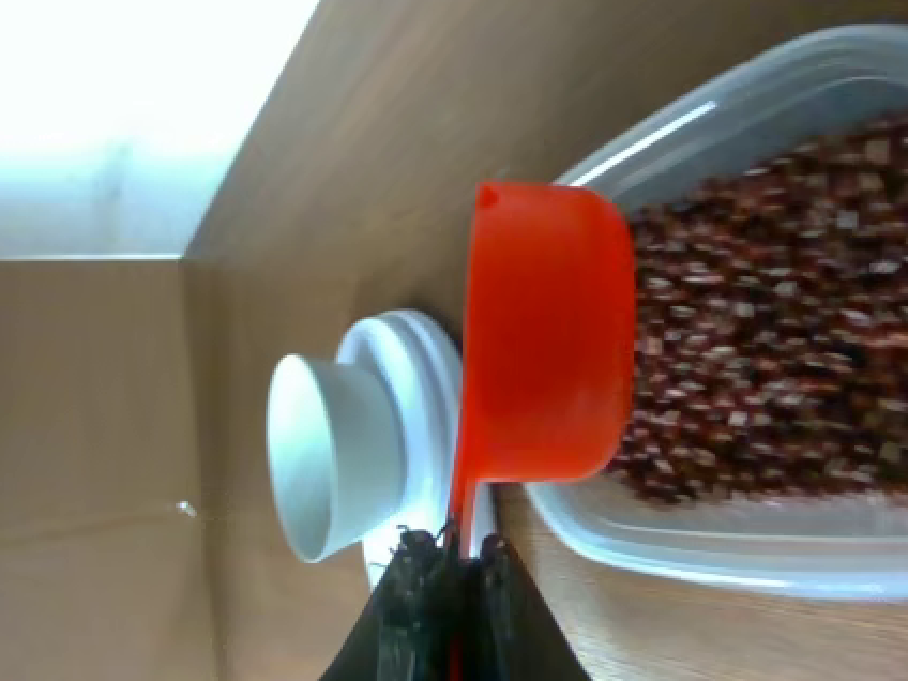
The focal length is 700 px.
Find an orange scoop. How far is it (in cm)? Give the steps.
Pixel: (549, 279)
Edge pixels: (538, 480), (561, 187)
Apparent size = √((561 − 538)² + (480 − 187)²) = 294 px
True size ≈ 4.8 cm
Depth = focal length × true size ÷ apparent size = 700 × 4.8 ÷ 294 = 11.4 cm
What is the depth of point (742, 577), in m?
0.164
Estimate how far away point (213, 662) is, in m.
1.078
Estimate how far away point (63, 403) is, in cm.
106.0
